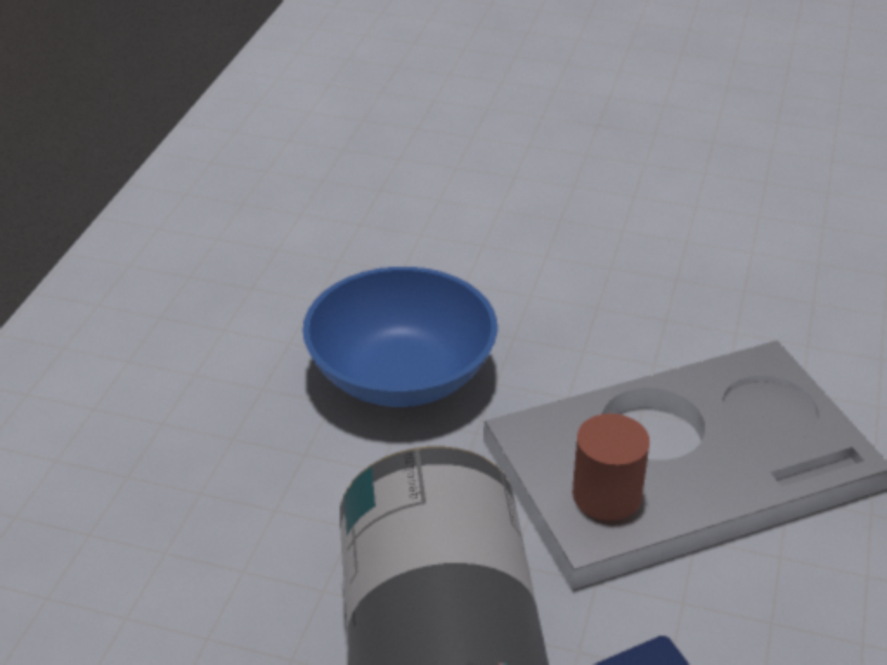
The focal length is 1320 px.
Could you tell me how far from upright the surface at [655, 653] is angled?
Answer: about 90°
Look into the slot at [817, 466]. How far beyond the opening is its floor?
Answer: about 0.2 inches
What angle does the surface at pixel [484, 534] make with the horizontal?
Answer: about 29°
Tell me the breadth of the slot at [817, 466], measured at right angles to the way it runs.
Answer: about 0.3 inches
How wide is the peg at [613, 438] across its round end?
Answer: about 1.1 inches
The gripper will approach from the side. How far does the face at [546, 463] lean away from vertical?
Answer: about 90°
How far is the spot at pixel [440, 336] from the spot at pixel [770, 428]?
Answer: about 6.1 inches
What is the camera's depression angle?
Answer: about 40°
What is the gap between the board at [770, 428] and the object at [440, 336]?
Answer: about 0.7 inches
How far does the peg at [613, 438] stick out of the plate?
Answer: about 1.2 inches
